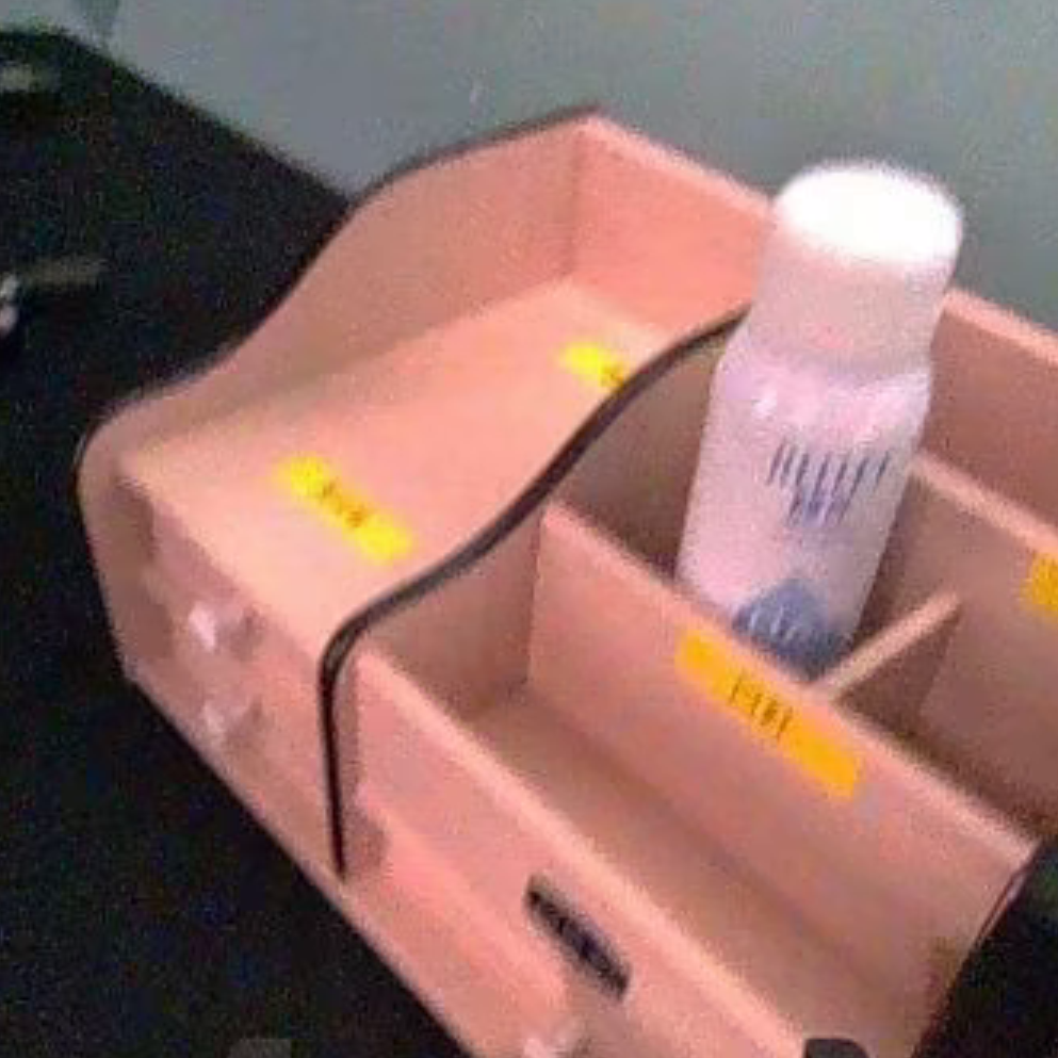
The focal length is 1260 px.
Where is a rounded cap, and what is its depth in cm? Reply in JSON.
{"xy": [861, 250], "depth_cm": 22.2}
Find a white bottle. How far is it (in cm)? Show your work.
Location: (819, 401)
Edges: (746, 637), (890, 166)
Size in the image = sqrt((890 - 746)**2 + (637 - 166)**2) = 493 px
Physical size ~ 9.9 cm
Depth = focal length * physical size / size in the image = 1260 * 9.9 / 493 = 25.3 cm
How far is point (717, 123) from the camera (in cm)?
46.5
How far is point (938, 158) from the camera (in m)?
0.408
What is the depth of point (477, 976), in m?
0.324
